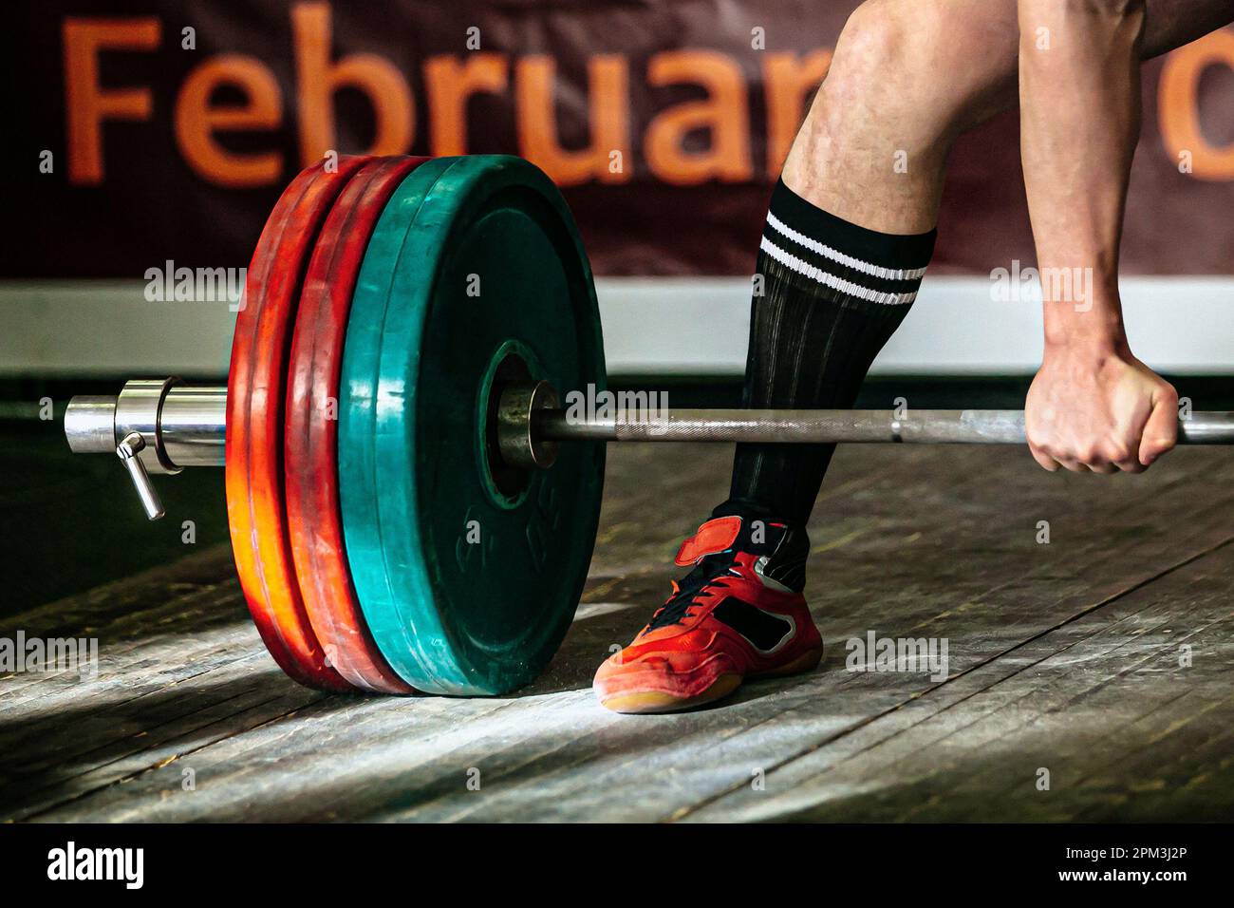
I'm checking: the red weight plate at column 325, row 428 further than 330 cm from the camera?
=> No
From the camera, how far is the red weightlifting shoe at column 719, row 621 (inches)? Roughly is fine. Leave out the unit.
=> 83
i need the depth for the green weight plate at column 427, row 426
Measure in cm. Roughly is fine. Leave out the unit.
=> 198
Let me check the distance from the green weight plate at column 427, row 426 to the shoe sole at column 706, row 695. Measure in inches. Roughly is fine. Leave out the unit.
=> 13
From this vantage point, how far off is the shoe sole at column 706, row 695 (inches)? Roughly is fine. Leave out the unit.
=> 81
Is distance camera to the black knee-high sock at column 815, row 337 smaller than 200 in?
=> Yes
